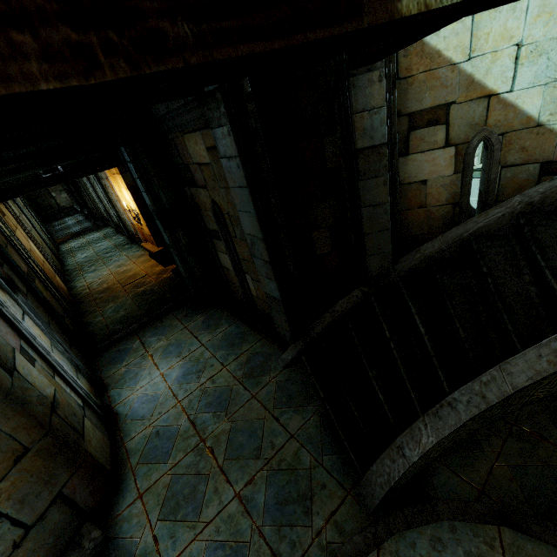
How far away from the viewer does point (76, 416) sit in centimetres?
365

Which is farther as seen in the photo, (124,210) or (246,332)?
(124,210)

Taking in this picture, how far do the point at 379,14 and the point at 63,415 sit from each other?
4588mm

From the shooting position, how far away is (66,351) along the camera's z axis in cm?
496

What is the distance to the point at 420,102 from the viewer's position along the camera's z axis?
329 centimetres

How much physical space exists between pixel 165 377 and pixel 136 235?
855 centimetres

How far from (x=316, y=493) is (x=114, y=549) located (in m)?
2.40

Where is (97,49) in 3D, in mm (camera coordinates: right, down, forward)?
(-339, -431, 523)

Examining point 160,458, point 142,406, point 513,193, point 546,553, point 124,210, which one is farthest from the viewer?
point 124,210

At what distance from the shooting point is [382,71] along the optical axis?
2.88 m

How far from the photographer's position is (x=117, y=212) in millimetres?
13023

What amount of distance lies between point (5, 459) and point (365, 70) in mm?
5234

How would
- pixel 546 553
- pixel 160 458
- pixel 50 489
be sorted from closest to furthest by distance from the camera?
pixel 546 553 < pixel 50 489 < pixel 160 458

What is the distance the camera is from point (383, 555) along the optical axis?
2.63m

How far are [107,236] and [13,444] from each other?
15.9m

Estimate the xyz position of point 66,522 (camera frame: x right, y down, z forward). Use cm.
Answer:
(-238, 274, 312)

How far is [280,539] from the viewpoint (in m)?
2.92

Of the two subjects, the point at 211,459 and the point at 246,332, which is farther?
the point at 246,332

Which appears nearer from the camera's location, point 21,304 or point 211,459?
point 211,459

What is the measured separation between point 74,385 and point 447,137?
20.0 feet

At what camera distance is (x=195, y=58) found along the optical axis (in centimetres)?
61

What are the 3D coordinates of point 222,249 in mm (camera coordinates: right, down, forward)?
(-1155, -600, 5730)

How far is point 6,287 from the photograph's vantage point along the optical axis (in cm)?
402
